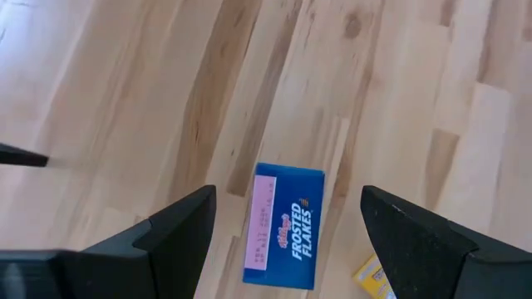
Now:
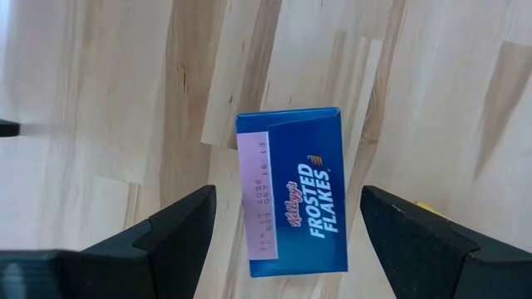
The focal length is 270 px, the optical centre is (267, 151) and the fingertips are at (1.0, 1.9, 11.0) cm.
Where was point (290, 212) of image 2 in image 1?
[281, 235]
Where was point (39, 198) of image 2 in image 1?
[48, 224]
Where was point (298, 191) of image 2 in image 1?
[288, 222]
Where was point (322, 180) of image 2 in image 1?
[306, 217]
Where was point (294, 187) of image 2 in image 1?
[286, 218]
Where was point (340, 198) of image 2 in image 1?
[316, 232]
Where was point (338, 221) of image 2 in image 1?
[312, 249]
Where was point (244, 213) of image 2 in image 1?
[247, 232]
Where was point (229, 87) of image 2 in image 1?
[232, 143]
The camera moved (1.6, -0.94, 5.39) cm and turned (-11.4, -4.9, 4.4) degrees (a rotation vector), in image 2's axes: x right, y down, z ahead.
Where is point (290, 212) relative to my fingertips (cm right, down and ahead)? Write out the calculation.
Same point in image 1: (281, 235)
Lens distortion: small
Without the rotation = (281, 235) rotated by (11.4, 4.9, -4.4) degrees = (308, 177)
Disparity in y = 177 - 212 = -35 px
Pixels from centre = 177 - 151 = 26 px
Depth = (focal length * move down - pixels from centre * move ahead) / disparity = (270 * (-0.94) - 26 * 5.39) / (-35) = (-253.8 - 140.14) / (-35) = -393.94 / (-35) = 11.3 cm
Right of the camera = (x - centre x) * depth / focal length = (290 - 267) * 11.3 / 270 = 1.0 cm
Down from the camera = (y - centre y) * depth / focal length = (212 - 151) * 11.3 / 270 = 2.6 cm
Offset = (right, down, depth) - fingertips = (1.0, 2.6, 11.3) - (1.0, 1.9, 11.0) = (0.0, 0.7, 0.3) cm
Between the fingers? yes
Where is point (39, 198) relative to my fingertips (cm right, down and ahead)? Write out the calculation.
Same point in image 1: (48, 224)
Lens distortion: small
Without the rotation = (48, 224) rotated by (11.4, 4.9, -4.4) degrees = (94, 180)
Disparity in x = 94 - 39 = 55 px
Pixels from centre = 94 - 267 = -173 px
Depth = (focal length * move right - pixels from centre * move ahead) / disparity = (270 * 1.6 - (-173) * 5.39) / 55 = (432 - (-932.47)) / 55 = 1364.47 / 55 = 24.8 cm
Right of the camera: about -21.3 cm
Down from the camera: about 4.4 cm
Offset = (right, down, depth) - fingertips = (-21.3, 4.4, 24.8) - (1.0, 1.9, 11.0) = (-22.3, 2.5, 13.8) cm
Between the fingers? no
